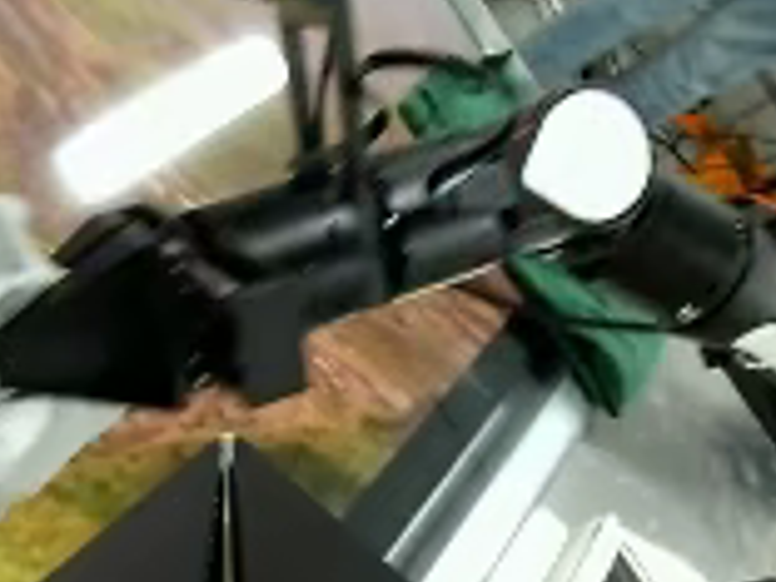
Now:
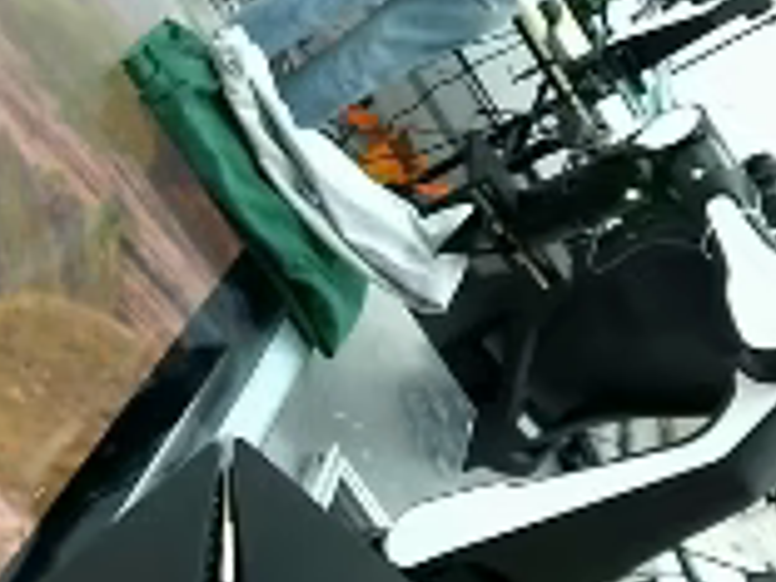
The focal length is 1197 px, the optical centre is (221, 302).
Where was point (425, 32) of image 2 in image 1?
[768, 31]
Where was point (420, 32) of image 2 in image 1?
[762, 31]
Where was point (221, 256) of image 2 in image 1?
[496, 310]
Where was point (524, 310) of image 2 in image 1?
out of view
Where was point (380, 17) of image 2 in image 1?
[714, 17]
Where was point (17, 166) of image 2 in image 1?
hidden
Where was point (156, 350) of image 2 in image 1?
[416, 416]
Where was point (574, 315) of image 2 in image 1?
out of view
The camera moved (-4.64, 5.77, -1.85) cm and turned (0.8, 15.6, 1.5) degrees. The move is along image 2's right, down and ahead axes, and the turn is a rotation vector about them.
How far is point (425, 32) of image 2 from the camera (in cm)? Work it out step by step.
Match in image 1: (768, 31)
Lens distortion: small
Corrected for the turn = (768, 31) rotated by (-0.8, -15.6, -1.5) degrees = (402, 60)
Parallax in y = 60 - 32 = 28 px
Pixels from centre = 60 - 302 = -242 px
Depth = (focal length · move down - pixels from centre · move ahead) / parallax = (1197 · 5.77 - (-242) · (-1.85)) / 28 = (6906.69 - 447.7) / 28 = 6458.99 / 28 = 230.7 cm
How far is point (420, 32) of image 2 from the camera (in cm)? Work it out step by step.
Match in image 1: (762, 31)
Lens distortion: small
Corrected for the turn = (762, 31) rotated by (-0.8, -15.6, -1.5) degrees = (397, 60)
Parallax in y = 60 - 32 = 28 px
Pixels from centre = 60 - 302 = -242 px
Depth = (focal length · move down - pixels from centre · move ahead) / parallax = (1197 · 5.77 - (-242) · (-1.85)) / 28 = (6906.69 - 447.7) / 28 = 6458.99 / 28 = 230.7 cm
